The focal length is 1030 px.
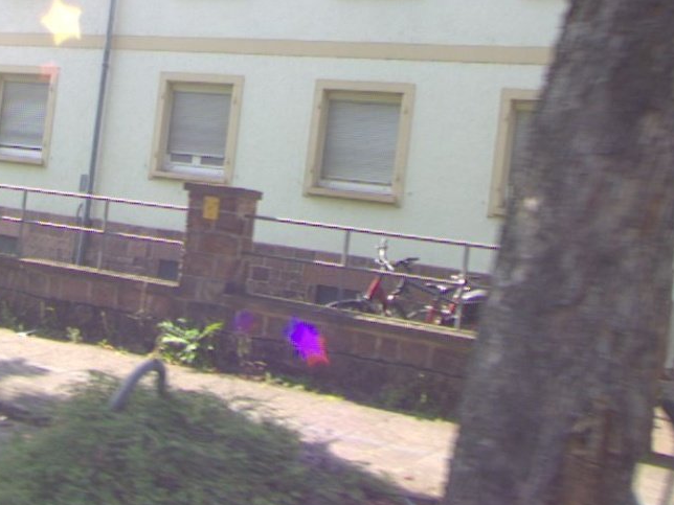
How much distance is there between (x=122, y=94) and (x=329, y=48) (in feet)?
12.1

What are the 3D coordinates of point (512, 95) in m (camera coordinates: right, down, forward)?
(2.31, -2.07, 14.70)

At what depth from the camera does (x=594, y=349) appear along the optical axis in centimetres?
416

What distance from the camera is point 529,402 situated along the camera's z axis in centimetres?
424

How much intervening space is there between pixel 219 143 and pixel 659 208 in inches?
501

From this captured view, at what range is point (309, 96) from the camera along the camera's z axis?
51.7ft

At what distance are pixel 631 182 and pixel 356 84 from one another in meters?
11.6

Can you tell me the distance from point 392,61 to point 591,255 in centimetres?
1147

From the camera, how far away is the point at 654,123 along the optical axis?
4.15m

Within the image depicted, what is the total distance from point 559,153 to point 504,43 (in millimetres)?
10894

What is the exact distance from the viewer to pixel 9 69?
17.8 meters

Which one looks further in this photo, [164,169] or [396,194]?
[164,169]

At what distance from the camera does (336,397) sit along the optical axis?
352 inches

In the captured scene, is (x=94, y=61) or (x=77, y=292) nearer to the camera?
(x=77, y=292)

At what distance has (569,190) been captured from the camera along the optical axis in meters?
4.21

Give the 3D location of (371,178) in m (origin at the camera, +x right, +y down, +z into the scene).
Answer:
(0.45, -1.06, 15.59)

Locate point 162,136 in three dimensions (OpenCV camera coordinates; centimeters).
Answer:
(-286, -183, 1666)

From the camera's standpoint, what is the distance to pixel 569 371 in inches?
165

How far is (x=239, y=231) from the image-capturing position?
967 centimetres

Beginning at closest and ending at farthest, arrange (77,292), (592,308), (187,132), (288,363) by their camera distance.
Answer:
(592,308) < (288,363) < (77,292) < (187,132)

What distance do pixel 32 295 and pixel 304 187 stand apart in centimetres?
625

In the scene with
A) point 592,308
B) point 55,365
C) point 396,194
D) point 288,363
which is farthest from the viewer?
point 396,194

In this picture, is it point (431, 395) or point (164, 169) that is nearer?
point (431, 395)
